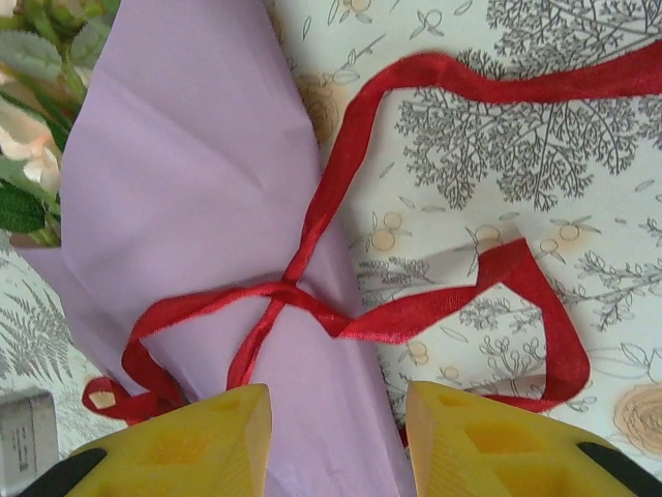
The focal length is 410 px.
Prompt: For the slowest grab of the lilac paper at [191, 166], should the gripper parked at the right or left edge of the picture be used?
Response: Right

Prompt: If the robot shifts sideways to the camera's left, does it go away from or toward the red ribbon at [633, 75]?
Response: Away from

